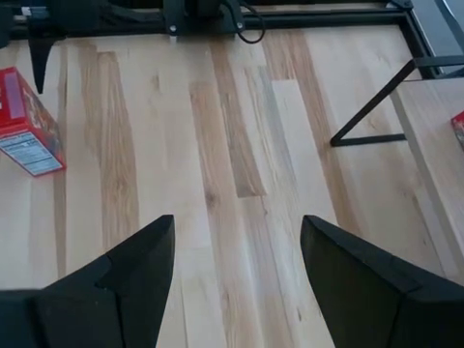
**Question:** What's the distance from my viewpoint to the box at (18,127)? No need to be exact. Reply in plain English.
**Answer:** Somewhere near 12 inches.

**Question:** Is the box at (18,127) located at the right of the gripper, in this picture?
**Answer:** No.

